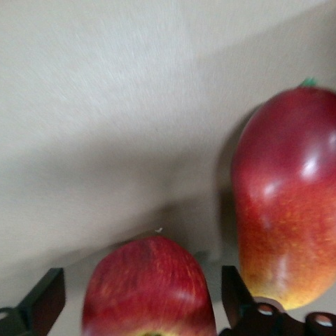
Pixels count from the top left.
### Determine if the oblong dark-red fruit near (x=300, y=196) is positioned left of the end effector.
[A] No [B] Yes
[A] No

